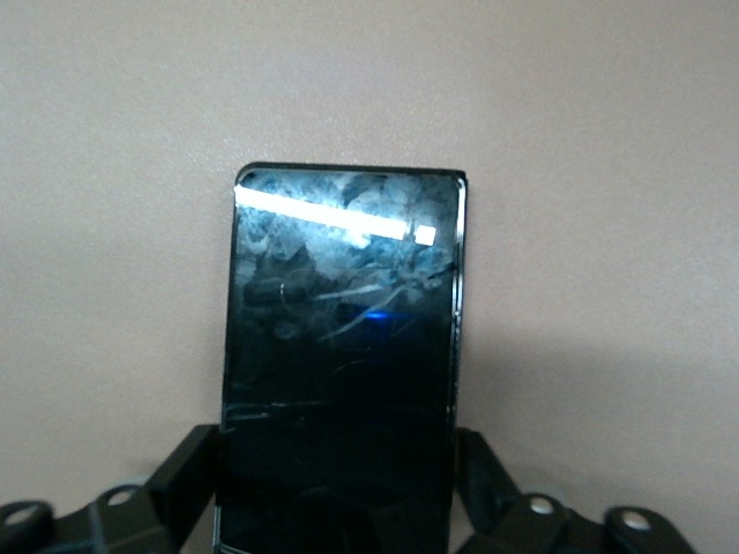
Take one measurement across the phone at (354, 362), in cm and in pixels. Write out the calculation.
Actual span ≈ 7.1 cm
Edge pixels: (225, 356), (458, 368)
Span in the image = √((458 - 225)² + (368 - 356)²) = 233 px
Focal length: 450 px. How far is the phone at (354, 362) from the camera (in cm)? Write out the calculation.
Distance = focal length · actual span / span in the image = 450 · 7.1 / 233 = 13.7 cm
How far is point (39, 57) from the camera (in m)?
0.151
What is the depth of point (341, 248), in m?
0.135
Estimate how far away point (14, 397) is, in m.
0.151
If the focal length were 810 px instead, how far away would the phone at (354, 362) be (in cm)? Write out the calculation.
Distance = focal length · actual span / span in the image = 810 · 7.1 / 233 = 24.7 cm
